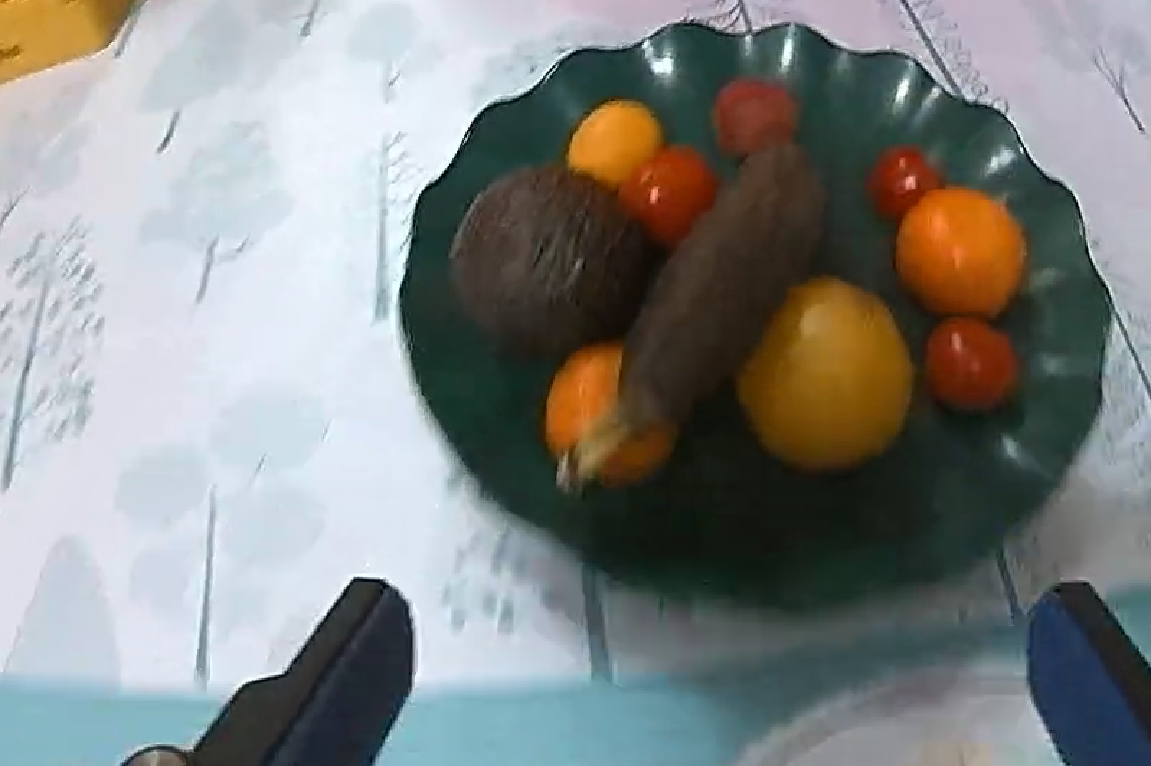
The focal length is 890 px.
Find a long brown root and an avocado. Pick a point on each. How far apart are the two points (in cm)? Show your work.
Long brown root: pixel (729, 288), depth ≈ 23.6 cm
Avocado: pixel (542, 261), depth ≈ 24.7 cm
Offset in the image plane ≈ 5.3 cm
Depth offset = 24.7 - 23.6 = 1.1 cm
Distance = √(offset in the image plane² + depth offset²) = √(5.3² + 1.1²) = 5.4 cm
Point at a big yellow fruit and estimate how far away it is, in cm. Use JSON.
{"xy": [827, 375], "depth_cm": 24.9}
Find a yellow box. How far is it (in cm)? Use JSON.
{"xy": [7, 7], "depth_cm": 34.0}
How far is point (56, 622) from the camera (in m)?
0.232
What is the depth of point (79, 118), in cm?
35.4
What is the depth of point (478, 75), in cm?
37.0
